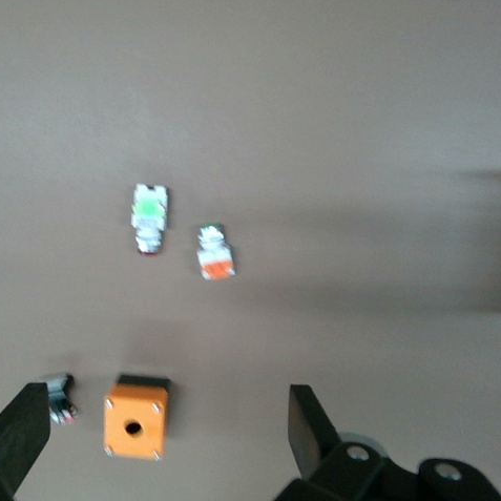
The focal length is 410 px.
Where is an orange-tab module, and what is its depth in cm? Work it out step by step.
Location: (136, 401)
Edge pixels: (131, 456), (138, 377)
Apparent size = √((138 - 131)² + (456 - 377)²) = 79 px
Real size ≈ 9.7 cm
Depth = focal length · real size / apparent size = 410 · 9.7 / 79 = 50.3 cm
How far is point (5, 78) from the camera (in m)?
0.49
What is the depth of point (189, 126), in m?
0.49
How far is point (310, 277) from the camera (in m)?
0.51
